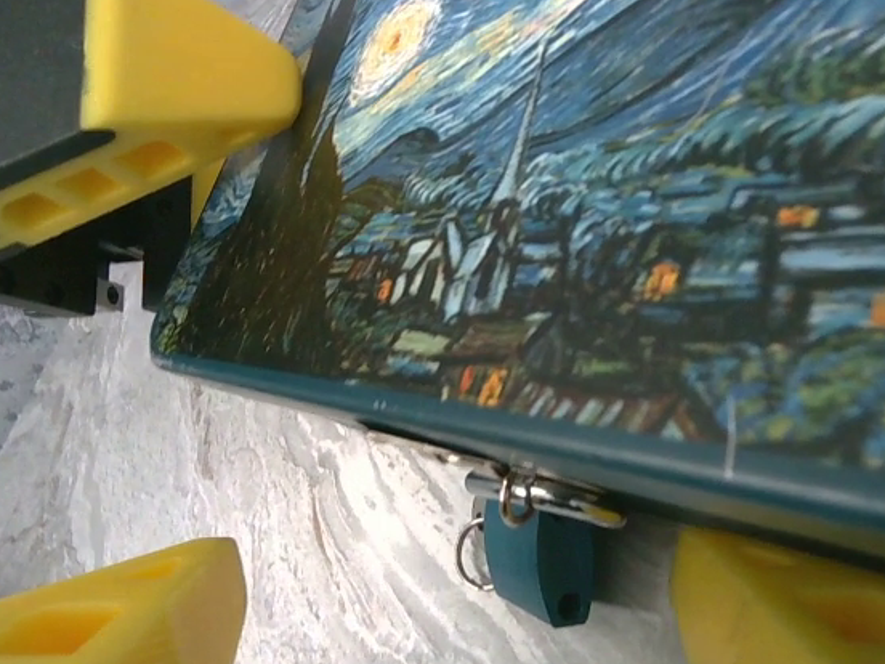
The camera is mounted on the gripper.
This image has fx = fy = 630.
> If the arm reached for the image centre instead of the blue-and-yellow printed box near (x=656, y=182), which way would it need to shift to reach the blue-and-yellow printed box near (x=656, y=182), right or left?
Right.
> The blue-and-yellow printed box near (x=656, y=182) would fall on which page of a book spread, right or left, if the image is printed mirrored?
Left.
